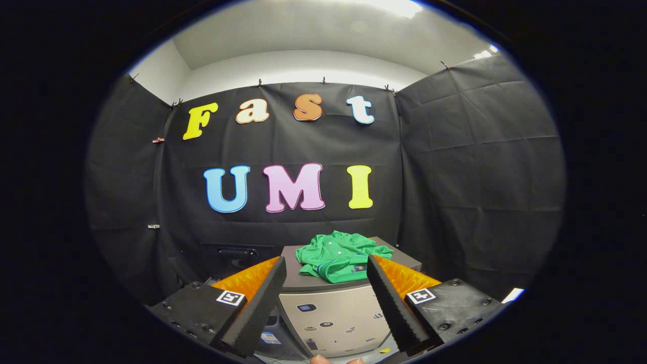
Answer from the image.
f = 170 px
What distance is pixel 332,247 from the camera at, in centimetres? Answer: ~45.0 cm.
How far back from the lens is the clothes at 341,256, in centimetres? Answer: ~39.9 cm.
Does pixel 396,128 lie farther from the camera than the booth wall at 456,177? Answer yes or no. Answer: Yes.
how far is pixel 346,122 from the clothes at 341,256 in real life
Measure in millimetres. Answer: ~994 mm.
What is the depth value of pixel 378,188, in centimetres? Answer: ~104.4 cm.
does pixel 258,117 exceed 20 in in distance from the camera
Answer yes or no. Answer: Yes.
